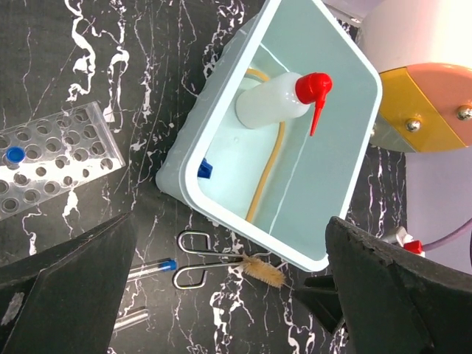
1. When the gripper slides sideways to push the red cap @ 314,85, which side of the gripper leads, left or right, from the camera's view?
Right.
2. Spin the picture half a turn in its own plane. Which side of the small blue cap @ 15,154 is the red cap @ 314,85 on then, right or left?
Left.
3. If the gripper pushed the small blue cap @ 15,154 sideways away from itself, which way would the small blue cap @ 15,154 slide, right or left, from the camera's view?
Left.
